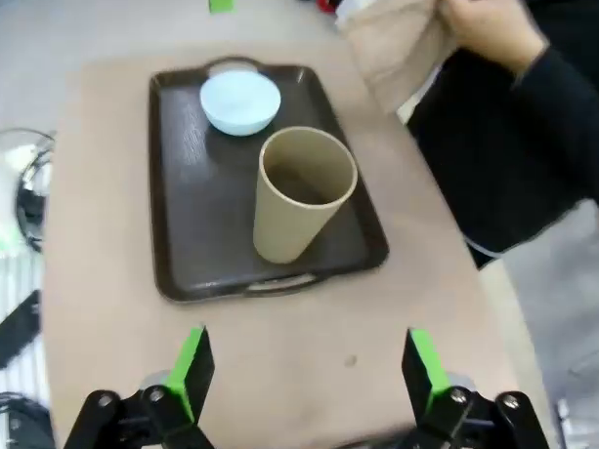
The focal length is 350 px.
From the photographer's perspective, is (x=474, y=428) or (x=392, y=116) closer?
(x=474, y=428)

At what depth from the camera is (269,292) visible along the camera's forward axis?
0.40m

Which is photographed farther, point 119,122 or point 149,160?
point 119,122

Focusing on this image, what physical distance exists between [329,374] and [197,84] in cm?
48.7

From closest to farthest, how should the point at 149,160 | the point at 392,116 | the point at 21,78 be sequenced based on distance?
the point at 149,160, the point at 392,116, the point at 21,78

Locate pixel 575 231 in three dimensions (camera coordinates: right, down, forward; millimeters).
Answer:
(1550, 27, 1569)

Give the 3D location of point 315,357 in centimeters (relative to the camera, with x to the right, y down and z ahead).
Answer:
(1.7, 15.1, 38.1)

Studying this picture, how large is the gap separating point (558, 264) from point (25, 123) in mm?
2936

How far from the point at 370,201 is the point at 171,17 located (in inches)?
93.03

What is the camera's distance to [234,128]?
0.46 metres

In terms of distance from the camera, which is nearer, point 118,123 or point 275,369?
point 275,369

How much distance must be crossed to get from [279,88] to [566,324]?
1738 millimetres

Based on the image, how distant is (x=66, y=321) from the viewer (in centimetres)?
33.8

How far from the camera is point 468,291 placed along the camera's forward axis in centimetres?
46.2

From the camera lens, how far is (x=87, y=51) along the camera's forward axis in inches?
70.06

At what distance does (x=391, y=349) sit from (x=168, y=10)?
264.0cm

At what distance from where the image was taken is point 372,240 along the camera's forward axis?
0.46 meters

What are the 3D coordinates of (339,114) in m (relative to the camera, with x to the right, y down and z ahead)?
(0.067, -0.187, 0.579)

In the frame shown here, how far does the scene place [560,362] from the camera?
1.29 m

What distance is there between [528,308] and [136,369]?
1.72 metres

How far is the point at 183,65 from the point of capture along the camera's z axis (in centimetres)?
57.4

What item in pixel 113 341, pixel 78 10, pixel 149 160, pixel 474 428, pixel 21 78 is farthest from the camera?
pixel 78 10

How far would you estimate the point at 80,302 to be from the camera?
353 millimetres
